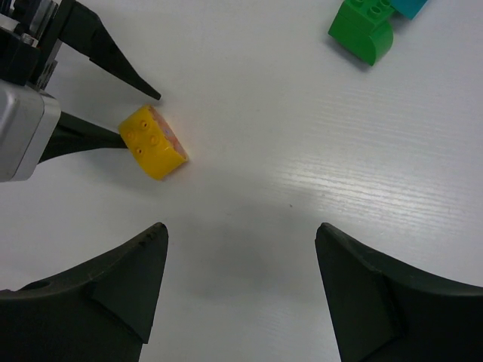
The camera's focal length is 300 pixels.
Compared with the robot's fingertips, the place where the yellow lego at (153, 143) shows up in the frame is higher.
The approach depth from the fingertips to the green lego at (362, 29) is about 15.4 centimetres.
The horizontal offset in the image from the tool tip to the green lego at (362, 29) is 9.3 centimetres right.
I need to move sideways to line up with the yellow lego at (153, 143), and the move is 7.3 centimetres left.
